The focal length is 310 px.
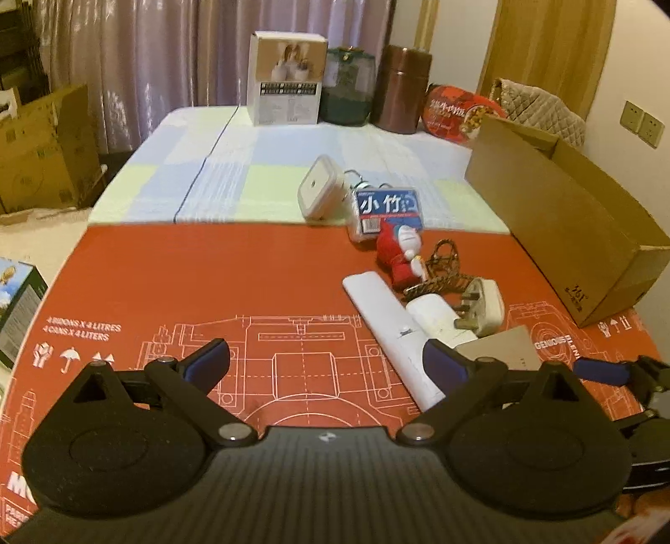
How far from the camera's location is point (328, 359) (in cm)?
23.6

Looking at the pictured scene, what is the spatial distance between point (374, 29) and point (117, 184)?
136.1 cm

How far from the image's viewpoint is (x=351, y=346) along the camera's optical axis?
0.25 meters

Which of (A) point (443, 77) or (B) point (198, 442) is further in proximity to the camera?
(A) point (443, 77)

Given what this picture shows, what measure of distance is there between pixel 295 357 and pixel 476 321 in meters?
0.16

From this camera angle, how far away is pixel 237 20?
100.9 centimetres

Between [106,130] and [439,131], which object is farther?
[106,130]

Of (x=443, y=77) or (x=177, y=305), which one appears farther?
(x=443, y=77)

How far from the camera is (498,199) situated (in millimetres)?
424

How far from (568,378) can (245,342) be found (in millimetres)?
219

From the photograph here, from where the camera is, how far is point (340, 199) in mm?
339

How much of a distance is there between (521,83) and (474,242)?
0.64m

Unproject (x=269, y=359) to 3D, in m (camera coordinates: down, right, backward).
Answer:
(0.070, -0.045, -0.230)

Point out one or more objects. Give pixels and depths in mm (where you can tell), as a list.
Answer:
- green-lidded jar (349,89): 550 mm
- remote (390,332): 245 mm
- colourful box (18,306)
- white product box (288,78): 504 mm
- brown canister (403,89): 559 mm
- red snack bag (459,112): 602 mm

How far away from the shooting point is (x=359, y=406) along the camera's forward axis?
8.26 inches

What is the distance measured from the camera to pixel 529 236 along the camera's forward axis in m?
0.37

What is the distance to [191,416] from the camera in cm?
6.3

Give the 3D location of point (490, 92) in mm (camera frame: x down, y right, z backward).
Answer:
(-464, 430, -659)
